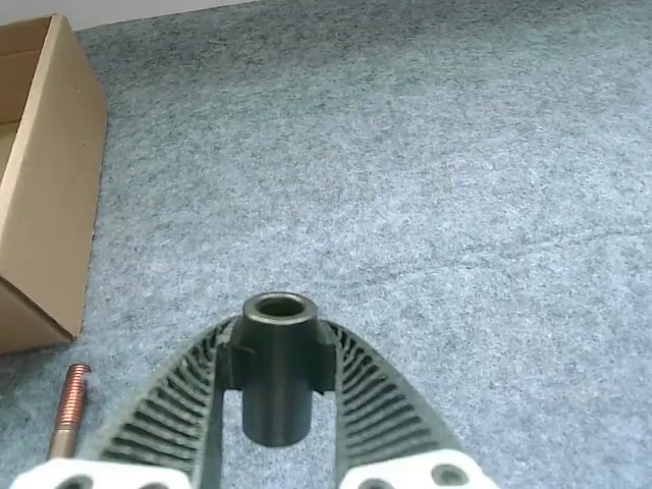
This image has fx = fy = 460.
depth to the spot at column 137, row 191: 10.8 in
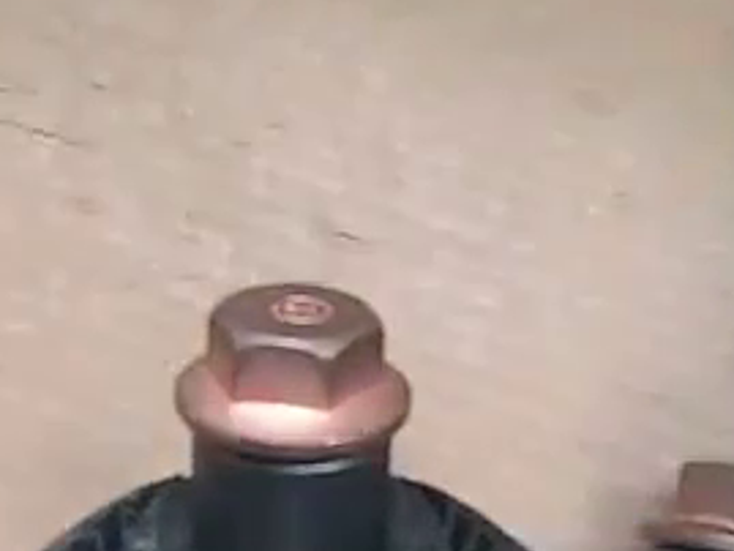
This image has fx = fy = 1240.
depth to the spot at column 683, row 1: 6.5 in
